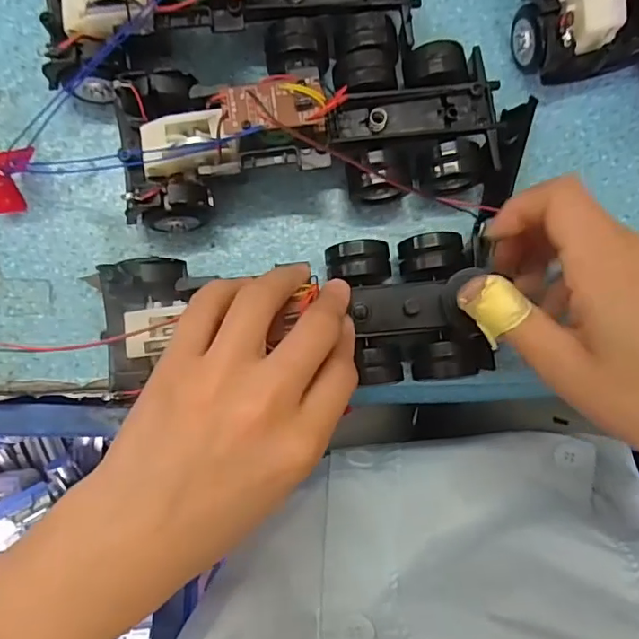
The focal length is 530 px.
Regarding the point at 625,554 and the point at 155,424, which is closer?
the point at 155,424

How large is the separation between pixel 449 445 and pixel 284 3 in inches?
11.26

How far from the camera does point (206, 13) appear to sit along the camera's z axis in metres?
0.258

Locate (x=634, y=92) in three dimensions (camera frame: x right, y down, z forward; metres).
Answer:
(0.179, -0.129, 0.301)

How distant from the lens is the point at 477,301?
0.728 feet

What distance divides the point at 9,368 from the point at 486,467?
0.971 ft

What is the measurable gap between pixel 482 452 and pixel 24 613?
0.277m

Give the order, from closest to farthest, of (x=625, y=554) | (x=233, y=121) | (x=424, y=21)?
(x=233, y=121) → (x=625, y=554) → (x=424, y=21)

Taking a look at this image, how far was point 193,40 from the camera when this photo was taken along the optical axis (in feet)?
0.988

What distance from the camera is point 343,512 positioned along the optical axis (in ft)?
1.051

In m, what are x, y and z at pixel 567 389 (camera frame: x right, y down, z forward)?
(0.100, 0.028, 0.214)

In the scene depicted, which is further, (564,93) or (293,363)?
(564,93)

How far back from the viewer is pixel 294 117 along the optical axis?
0.786 ft

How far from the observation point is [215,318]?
20.6cm

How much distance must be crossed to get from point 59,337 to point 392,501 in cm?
21.8

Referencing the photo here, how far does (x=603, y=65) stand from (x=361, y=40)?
0.133 m

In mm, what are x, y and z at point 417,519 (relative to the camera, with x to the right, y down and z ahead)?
(61, 125, 331)

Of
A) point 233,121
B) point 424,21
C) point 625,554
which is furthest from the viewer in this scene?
point 424,21

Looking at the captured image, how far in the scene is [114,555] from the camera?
193 millimetres

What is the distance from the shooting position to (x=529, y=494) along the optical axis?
35.2 centimetres

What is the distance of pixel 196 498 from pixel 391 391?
18.5 centimetres

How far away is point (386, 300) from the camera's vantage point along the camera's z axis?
0.836ft

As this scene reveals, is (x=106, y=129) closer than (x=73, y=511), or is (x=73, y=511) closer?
(x=73, y=511)
